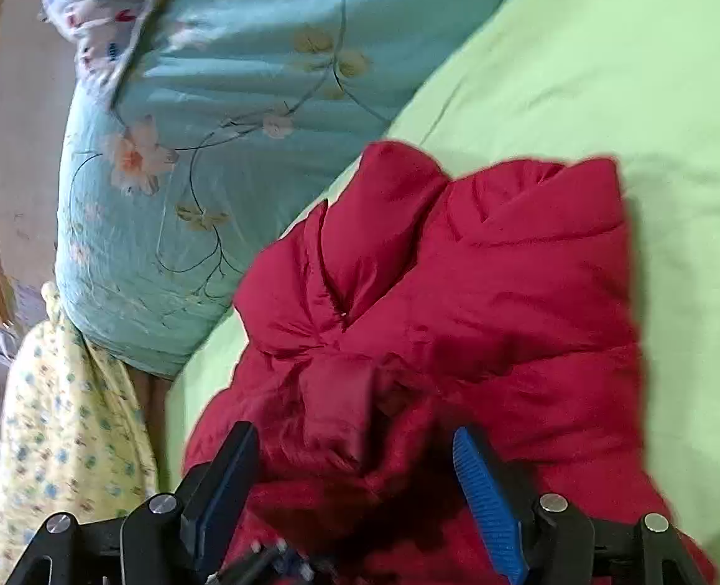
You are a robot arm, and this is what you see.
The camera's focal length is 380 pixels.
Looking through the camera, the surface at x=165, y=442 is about 0.736 m away.
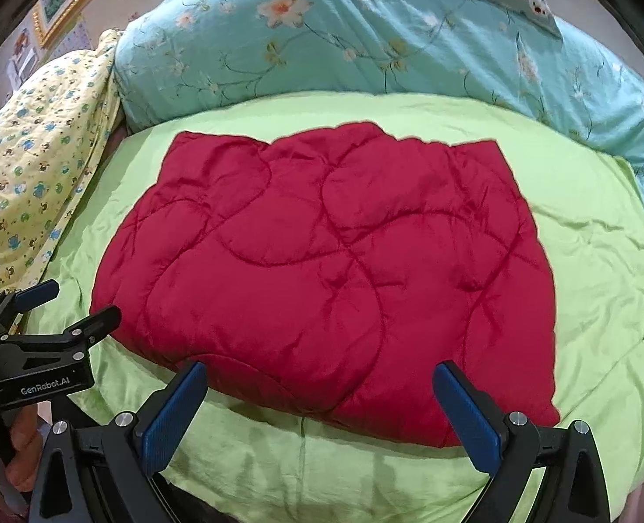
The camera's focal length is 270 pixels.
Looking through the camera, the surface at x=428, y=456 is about 0.163 m away.
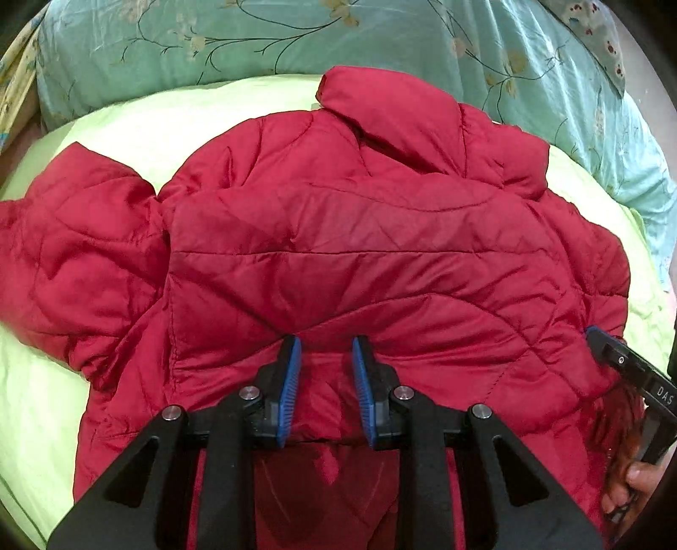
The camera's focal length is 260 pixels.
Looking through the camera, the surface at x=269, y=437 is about 0.063 m away.
